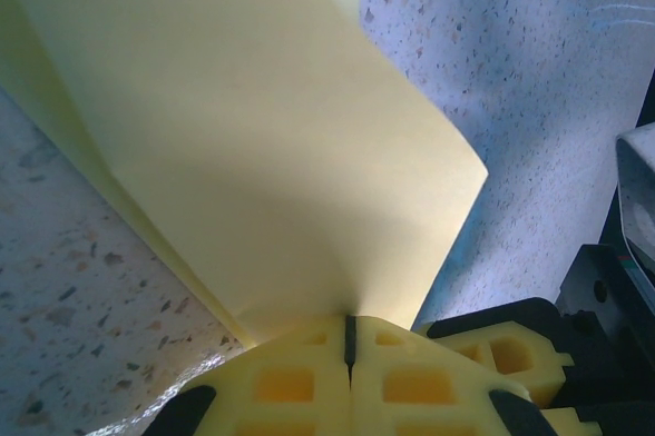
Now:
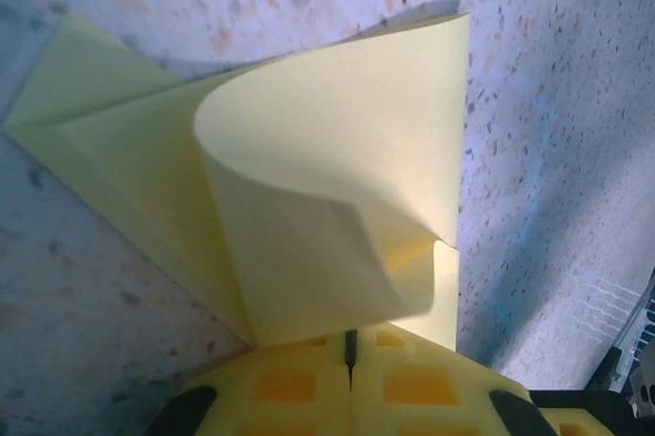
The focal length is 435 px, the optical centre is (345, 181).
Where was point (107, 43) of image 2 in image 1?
out of view
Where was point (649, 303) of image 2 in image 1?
hidden
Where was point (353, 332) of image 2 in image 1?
on the gripper
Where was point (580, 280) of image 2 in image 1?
[518, 238]
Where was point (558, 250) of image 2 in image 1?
[497, 173]
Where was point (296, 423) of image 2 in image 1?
on the gripper
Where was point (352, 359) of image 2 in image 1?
on the gripper
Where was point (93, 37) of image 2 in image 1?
out of view
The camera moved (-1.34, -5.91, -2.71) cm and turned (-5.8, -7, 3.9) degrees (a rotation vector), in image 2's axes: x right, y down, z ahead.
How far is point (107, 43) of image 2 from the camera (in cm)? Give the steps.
Match in image 1: out of view, so can't triangulate
Estimated depth ~ 4.7 cm
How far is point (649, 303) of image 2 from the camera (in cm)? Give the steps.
Match in image 1: hidden, so can't triangulate
Estimated depth ~ 62.7 cm
